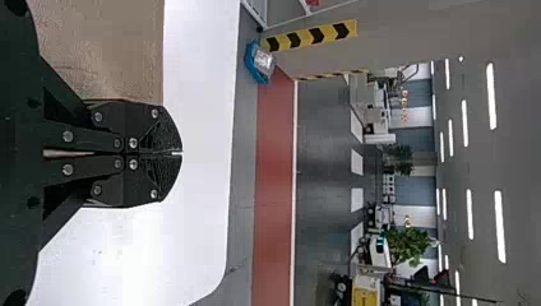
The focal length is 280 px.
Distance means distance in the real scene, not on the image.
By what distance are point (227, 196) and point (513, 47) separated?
2765 mm

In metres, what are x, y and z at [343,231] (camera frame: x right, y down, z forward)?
(1.375, 1.583, 5.495)

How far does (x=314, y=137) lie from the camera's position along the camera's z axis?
3846 millimetres

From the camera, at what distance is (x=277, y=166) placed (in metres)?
2.65

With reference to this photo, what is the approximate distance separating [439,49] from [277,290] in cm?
251.9

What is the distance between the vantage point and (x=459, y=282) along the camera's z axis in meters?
8.33

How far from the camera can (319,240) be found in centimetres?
391.7

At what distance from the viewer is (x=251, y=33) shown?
2222 mm

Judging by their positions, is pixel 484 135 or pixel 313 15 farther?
pixel 484 135

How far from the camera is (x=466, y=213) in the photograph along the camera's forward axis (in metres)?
7.50

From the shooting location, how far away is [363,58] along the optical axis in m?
2.43

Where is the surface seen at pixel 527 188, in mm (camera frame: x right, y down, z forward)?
(3584, 514, 3894)

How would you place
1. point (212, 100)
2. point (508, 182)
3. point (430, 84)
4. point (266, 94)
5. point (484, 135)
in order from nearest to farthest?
point (212, 100), point (266, 94), point (508, 182), point (484, 135), point (430, 84)

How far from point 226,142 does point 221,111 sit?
0.05 m

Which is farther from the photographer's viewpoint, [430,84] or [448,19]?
[430,84]

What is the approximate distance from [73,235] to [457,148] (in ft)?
33.11

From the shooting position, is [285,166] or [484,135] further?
[484,135]

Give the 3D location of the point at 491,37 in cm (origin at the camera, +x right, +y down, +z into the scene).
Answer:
(162.1, -85.4, 204.9)

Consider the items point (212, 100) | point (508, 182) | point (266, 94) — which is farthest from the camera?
point (508, 182)

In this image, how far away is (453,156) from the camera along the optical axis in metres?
9.08

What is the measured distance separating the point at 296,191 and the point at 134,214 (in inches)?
113.65

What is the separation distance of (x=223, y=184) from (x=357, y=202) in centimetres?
717.6

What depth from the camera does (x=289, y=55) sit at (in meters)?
2.42
